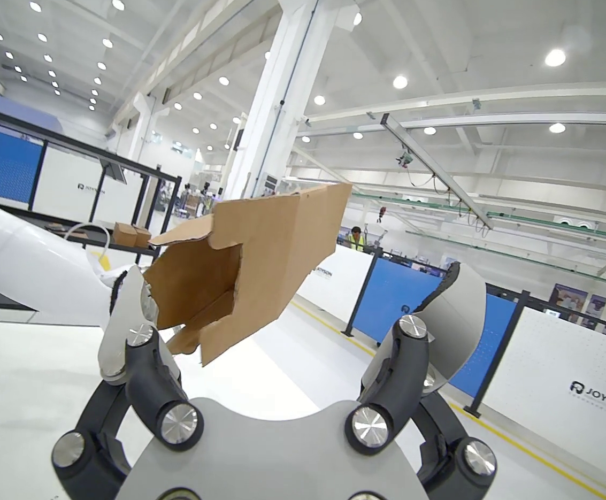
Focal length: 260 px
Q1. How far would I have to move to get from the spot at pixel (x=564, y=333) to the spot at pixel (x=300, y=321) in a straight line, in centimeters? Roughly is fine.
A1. 221 centimeters

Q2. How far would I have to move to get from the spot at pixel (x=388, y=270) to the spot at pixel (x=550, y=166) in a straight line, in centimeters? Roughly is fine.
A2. 372 centimeters

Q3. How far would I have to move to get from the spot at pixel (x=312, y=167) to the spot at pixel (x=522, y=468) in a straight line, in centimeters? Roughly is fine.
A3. 525 centimeters

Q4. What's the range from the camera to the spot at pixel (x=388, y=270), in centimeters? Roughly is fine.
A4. 273 centimeters

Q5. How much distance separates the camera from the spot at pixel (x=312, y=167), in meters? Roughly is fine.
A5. 5.60 meters

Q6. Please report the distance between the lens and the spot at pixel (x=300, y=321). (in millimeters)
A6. 2856 millimeters

